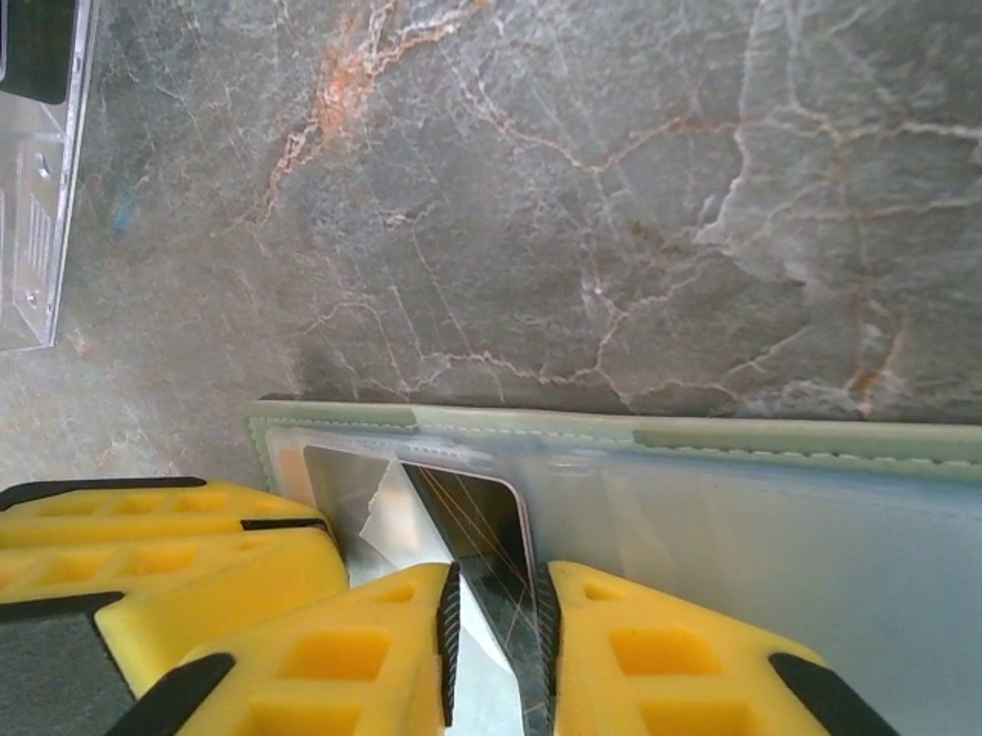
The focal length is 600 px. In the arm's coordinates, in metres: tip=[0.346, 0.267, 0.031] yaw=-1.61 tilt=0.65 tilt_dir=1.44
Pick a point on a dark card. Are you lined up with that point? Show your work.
Dark card: pixel (482, 529)
Going straight down, the gripper lands at: (531, 557)
Error right in the picture ≈ -0.010 m
Error up in the picture ≈ 0.001 m
Picture right, in the arm's axes = (cos(yaw), sin(yaw)) = (cos(-1.61), sin(-1.61)) = (-0.039, -0.999)
Picture up, in the arm's axes = (-sin(yaw), cos(yaw)) = (0.999, -0.039)
Move = error right × picture right + error up × picture up = -0.010 × (-0.039, -0.999) + 0.001 × (0.999, -0.039) = (0.001, 0.010) m
Target = tip + move = (0.346, 0.267) + (0.001, 0.010) = (0.347, 0.277) m
Distance to move = √(0.001² + 0.010²) = 0.010 m
Lined up (within 0.02 m)? 0.010 < 0.02, so yes
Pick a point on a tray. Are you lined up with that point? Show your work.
Tray: pixel (29, 169)
Going straight down, the gripper lands at: (531, 557)
Error right in the picture ≈ -0.167 m
Error up in the picture ≈ 0.054 m
Picture right, in the arm's axes = (cos(yaw), sin(yaw)) = (cos(-1.61), sin(-1.61)) = (-0.039, -0.999)
Picture up, in the arm's axes = (-sin(yaw), cos(yaw)) = (0.999, -0.039)
Move = error right × picture right + error up × picture up = -0.167 × (-0.039, -0.999) + 0.054 × (0.999, -0.039) = (0.060, 0.165) m
Target = tip + move = (0.346, 0.267) + (0.060, 0.165) = (0.406, 0.432) m
Distance to move = √(0.060² + 0.165²) = 0.176 m
Lined up (within 0.02 m)? 0.176 ≥ 0.02, so no
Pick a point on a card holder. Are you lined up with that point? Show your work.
Card holder: pixel (614, 427)
Going straight down, the gripper lands at: (531, 557)
Error right in the picture ≈ 0.011 m
Error up in the picture ≈ 0.026 m
Picture right, in the arm's axes = (cos(yaw), sin(yaw)) = (cos(-1.61), sin(-1.61)) = (-0.039, -0.999)
Picture up, in the arm's axes = (-sin(yaw), cos(yaw)) = (0.999, -0.039)
Move = error right × picture right + error up × picture up = 0.011 × (-0.039, -0.999) + 0.026 × (0.999, -0.039) = (0.026, -0.012) m
Target = tip + move = (0.346, 0.267) + (0.026, -0.012) = (0.372, 0.255) m
Distance to move = √(0.026² + (-0.012)²) = 0.029 m
Lined up (within 0.02 m)? 0.029 ≥ 0.02, so no
